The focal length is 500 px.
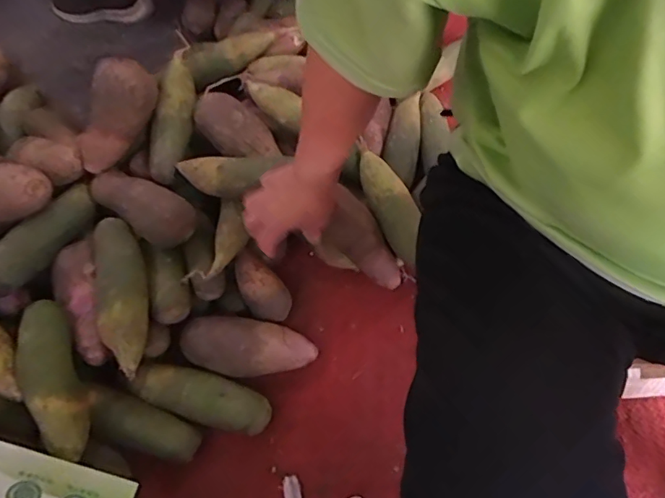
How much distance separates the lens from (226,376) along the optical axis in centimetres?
69.3

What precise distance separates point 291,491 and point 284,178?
1.254ft

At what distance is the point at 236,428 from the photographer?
0.66 meters

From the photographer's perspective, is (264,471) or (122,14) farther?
(122,14)

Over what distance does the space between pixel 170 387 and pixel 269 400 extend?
4.93 inches

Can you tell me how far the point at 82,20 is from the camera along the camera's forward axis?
4.099ft

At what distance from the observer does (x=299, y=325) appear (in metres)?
0.75

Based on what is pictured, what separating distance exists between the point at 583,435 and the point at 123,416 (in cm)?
56.2

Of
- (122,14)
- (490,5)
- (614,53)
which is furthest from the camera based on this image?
(122,14)

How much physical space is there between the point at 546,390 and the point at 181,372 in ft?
1.75

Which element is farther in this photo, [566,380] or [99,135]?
[99,135]

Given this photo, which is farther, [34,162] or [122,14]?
[122,14]

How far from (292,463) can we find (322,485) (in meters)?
0.05

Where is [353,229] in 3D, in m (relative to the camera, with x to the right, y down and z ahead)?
(0.035, -0.027, 0.710)

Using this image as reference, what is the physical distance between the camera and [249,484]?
0.65m

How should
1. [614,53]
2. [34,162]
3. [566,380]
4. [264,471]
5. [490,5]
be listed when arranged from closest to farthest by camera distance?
[614,53]
[490,5]
[566,380]
[264,471]
[34,162]

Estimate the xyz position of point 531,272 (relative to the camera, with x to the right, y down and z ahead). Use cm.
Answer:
(14.5, 1.7, 34.1)

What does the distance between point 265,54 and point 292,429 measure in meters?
0.58

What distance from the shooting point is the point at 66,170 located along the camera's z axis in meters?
0.75

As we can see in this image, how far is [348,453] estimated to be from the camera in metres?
0.64

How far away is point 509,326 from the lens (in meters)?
0.33

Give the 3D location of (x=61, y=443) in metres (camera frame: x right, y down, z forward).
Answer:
(-0.285, 0.212, 0.606)

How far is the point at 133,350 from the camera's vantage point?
0.66 m
